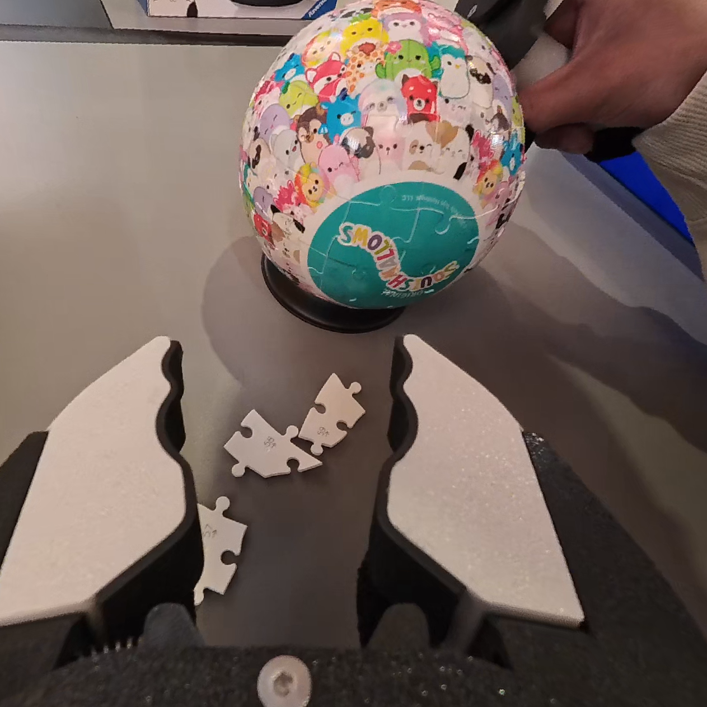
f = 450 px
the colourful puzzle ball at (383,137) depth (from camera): 15.6 cm
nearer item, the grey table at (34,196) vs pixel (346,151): Pixel (346,151)
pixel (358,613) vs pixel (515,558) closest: Pixel (515,558)
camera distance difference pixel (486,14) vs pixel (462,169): 6.5 cm
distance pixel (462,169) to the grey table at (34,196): 23.4 cm
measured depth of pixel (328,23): 16.7 cm
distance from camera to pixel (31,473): 7.2 cm
